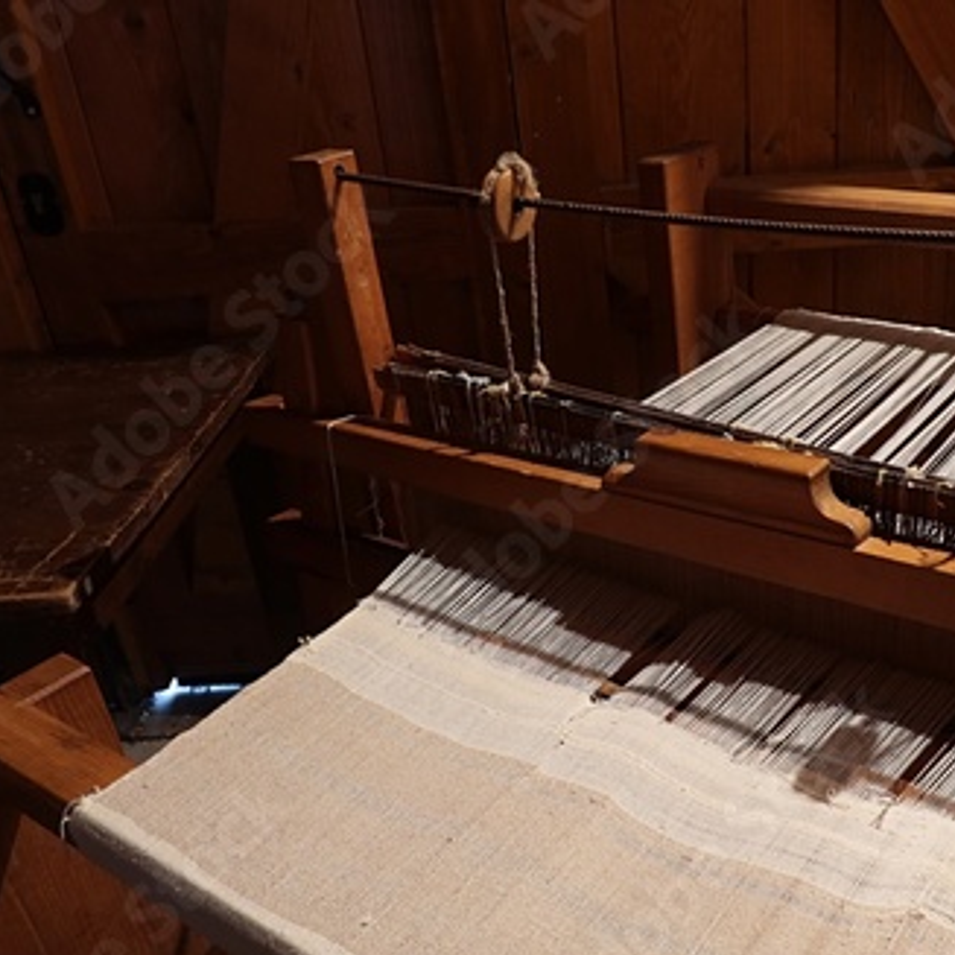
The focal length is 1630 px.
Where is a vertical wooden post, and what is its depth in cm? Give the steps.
Pixel: (340, 287)
Edges: (322, 153), (357, 413)
Apparent span = sqrt((357 - 322)^2 + (413 - 153)^2) = 262 px
Actual span: about 26.2 cm
Depth = focal length * actual span / apparent span = 1630 * 26.2 / 262 = 163.0 cm
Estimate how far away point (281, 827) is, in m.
1.32
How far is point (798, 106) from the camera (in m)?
2.15
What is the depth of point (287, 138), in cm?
218.6
